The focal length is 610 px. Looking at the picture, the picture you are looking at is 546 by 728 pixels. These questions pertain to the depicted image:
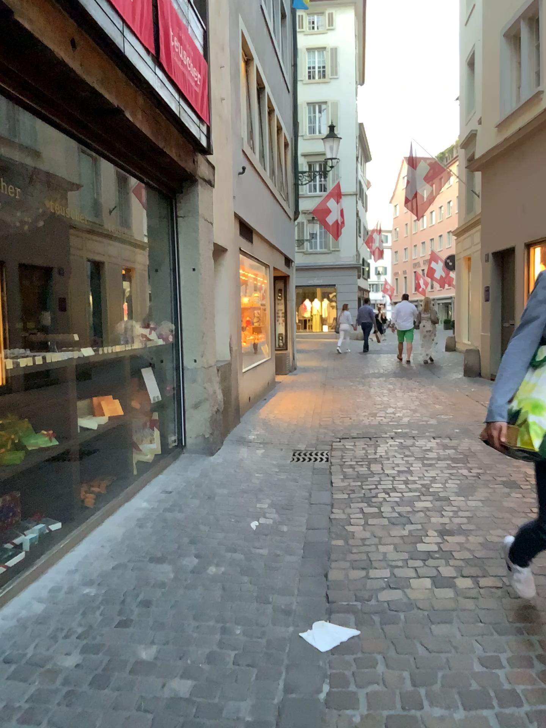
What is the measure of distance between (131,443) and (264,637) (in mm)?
2507

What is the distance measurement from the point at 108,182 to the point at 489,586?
3548 millimetres

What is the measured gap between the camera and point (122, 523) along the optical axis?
3781 mm

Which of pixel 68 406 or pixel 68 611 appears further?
pixel 68 406

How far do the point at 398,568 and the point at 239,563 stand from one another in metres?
0.83

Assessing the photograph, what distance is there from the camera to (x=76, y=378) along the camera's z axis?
12.8ft

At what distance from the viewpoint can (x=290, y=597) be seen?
2855mm

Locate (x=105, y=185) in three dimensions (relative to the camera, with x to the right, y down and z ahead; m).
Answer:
(-1.19, -1.23, 4.36)

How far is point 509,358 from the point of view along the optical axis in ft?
7.40

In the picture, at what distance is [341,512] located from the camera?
4078mm

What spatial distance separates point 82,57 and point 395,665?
3153 millimetres

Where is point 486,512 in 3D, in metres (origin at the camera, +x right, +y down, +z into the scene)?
(1.36, 0.99, 3.87)

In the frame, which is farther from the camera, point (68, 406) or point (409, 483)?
point (409, 483)

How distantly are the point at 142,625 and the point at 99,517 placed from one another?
136 cm

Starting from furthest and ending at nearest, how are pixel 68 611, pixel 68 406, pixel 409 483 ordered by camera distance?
pixel 409 483 > pixel 68 406 > pixel 68 611

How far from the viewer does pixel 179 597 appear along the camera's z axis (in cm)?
283

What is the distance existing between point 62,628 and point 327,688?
3.73 ft

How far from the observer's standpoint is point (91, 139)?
3.87 m

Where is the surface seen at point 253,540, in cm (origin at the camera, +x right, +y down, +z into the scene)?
(-11, 109, 359)

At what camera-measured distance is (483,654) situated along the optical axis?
230cm

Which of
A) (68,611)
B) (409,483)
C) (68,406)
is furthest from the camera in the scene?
(409,483)

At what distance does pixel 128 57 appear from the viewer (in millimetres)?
3488
